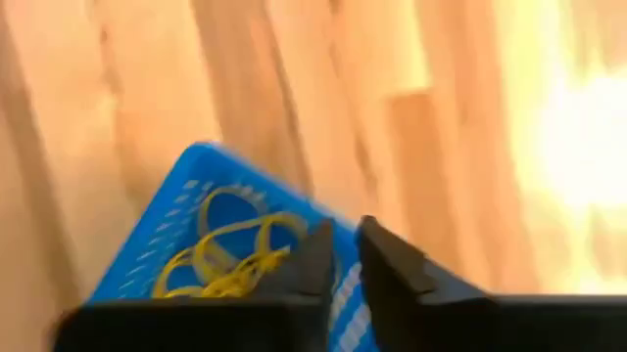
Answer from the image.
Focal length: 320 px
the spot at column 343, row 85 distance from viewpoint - 190mm
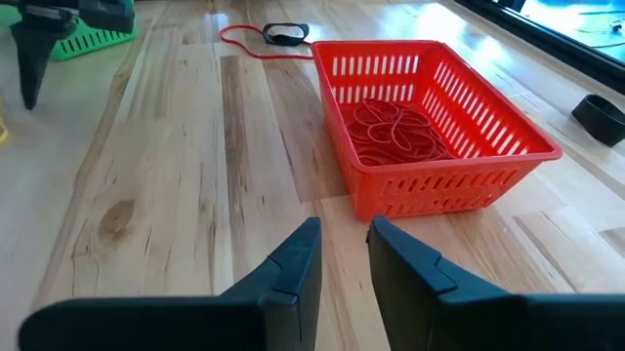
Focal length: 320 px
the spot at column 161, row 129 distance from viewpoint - 253mm
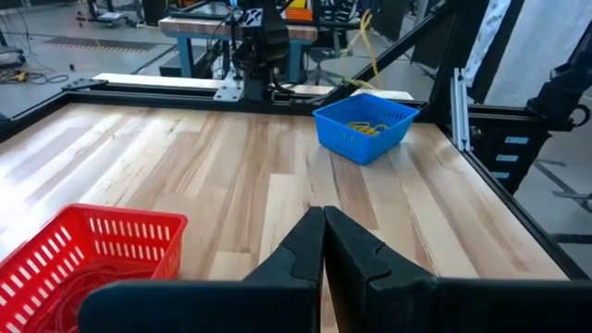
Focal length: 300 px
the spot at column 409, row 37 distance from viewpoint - 517mm
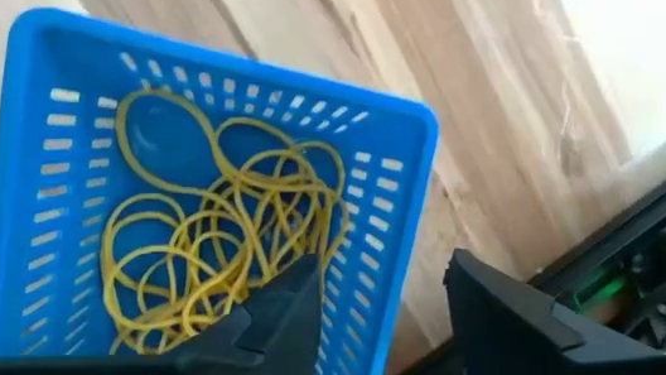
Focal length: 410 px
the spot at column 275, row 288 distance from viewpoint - 79mm
